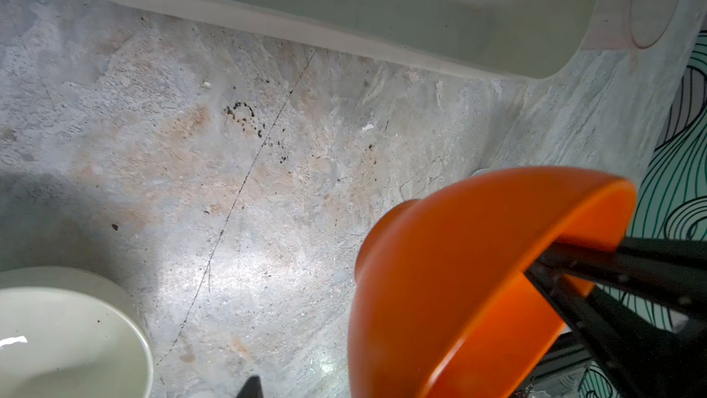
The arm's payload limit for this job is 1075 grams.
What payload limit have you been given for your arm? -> 1075 grams
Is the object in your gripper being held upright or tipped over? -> It is tipped over onto its side.
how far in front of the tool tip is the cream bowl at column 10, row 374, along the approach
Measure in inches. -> I'd say 3.2 in.
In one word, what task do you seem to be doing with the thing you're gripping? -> Pouring
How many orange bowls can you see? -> Just one.
